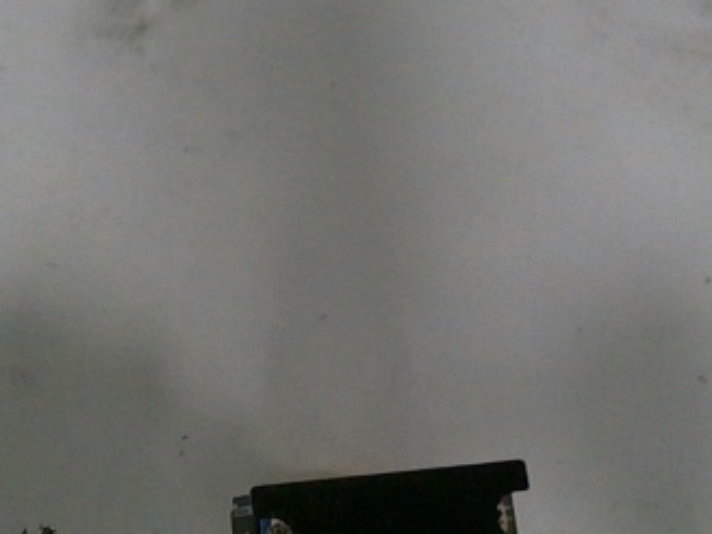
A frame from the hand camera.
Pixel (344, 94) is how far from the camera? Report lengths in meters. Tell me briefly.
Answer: 0.193 m.
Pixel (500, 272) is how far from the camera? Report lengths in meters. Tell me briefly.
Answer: 0.183 m.
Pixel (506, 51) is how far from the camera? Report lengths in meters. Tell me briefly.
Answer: 0.202 m.
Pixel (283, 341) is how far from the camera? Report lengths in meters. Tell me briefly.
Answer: 0.173 m.
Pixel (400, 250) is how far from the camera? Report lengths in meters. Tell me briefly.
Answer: 0.182 m.
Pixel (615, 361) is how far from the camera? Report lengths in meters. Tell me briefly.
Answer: 0.180 m.
